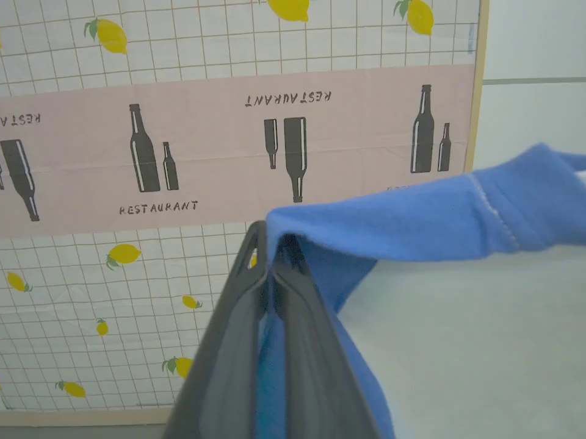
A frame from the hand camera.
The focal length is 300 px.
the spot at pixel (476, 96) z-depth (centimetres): 64
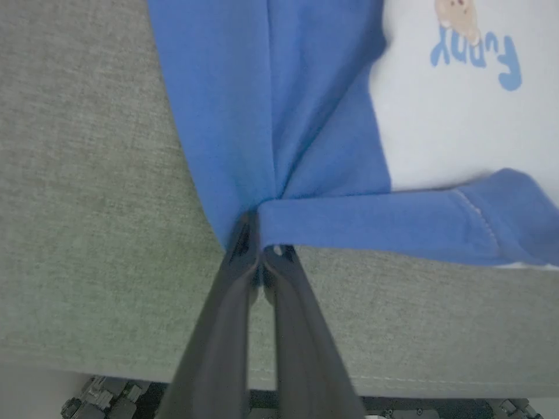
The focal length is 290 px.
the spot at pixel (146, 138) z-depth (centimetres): 9
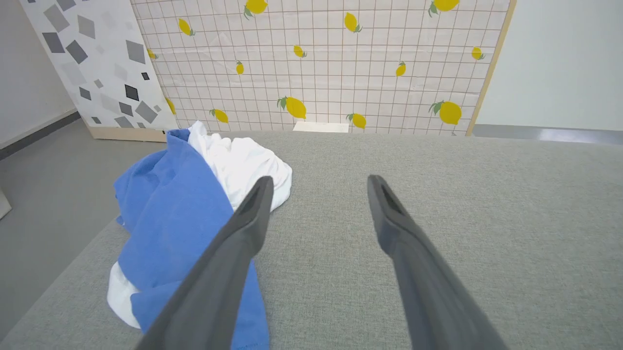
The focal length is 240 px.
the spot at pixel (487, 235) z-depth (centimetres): 24
